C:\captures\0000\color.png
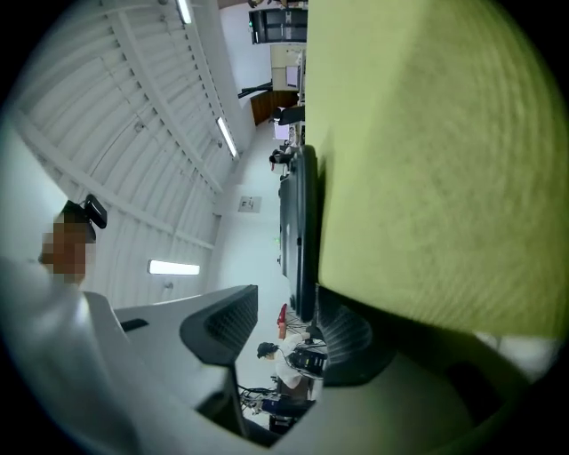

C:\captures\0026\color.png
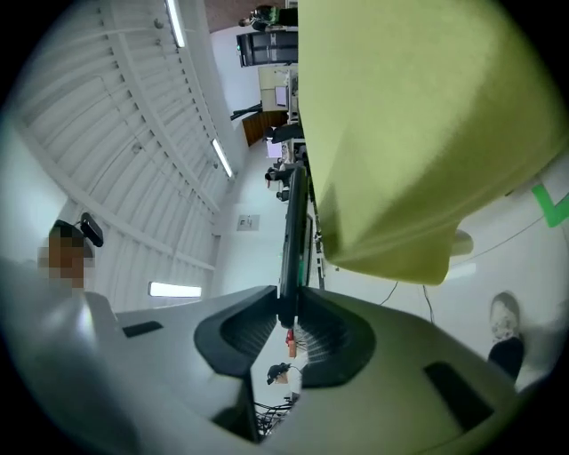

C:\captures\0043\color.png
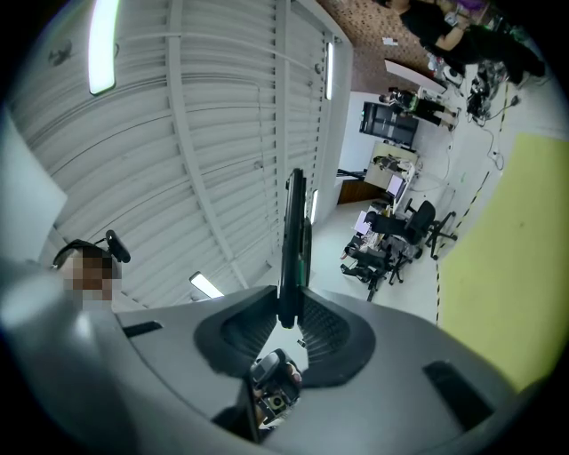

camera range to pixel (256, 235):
9.6 feet
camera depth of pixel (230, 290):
9.9 feet
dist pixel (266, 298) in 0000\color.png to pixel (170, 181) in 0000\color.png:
10.0 feet
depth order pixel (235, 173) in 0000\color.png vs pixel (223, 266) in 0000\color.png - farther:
pixel (235, 173) in 0000\color.png
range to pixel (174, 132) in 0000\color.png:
5.4 feet
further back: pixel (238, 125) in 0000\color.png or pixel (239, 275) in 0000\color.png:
pixel (238, 125) in 0000\color.png
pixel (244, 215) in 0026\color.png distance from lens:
11.8 feet
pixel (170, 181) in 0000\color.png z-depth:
6.2 feet
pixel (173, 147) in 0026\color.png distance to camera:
5.6 feet
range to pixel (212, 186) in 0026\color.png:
11.3 feet
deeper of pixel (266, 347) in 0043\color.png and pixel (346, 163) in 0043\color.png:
pixel (346, 163) in 0043\color.png
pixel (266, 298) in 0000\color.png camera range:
9.2 feet
